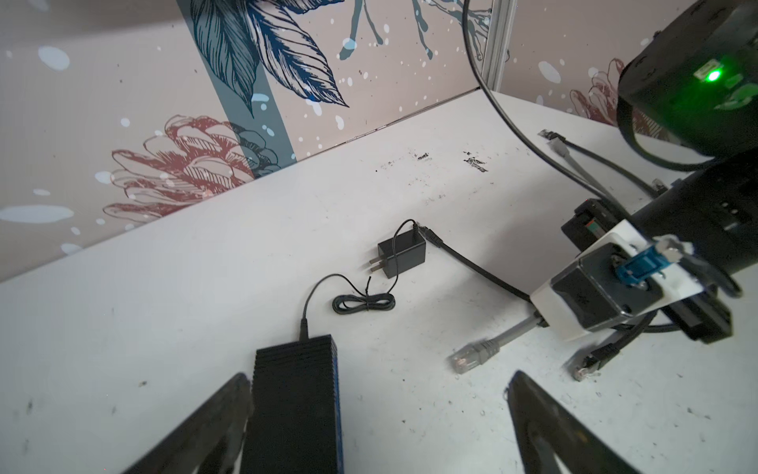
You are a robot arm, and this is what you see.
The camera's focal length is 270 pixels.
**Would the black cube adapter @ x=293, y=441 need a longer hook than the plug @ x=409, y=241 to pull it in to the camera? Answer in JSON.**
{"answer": "no"}

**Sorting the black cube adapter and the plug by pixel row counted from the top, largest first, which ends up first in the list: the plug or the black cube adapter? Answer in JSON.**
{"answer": "the black cube adapter"}

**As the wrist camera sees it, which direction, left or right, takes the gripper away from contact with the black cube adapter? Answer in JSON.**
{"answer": "right"}

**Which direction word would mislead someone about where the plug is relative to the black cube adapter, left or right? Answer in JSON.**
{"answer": "left"}

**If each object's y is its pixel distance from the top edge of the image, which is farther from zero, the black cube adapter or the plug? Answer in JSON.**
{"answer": "the black cube adapter"}

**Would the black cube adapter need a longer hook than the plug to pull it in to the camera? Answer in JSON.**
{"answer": "no"}

